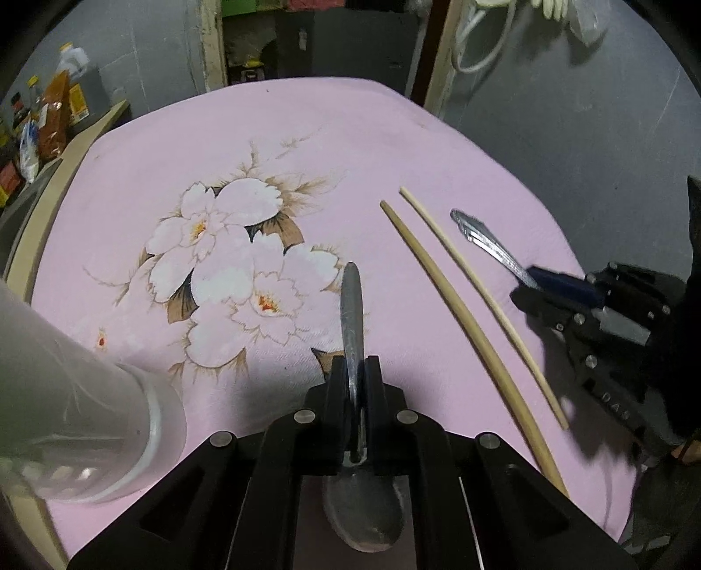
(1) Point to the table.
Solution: [394, 132]
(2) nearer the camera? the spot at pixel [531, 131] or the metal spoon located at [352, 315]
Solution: the metal spoon located at [352, 315]
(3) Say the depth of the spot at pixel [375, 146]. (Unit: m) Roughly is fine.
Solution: 0.21 m
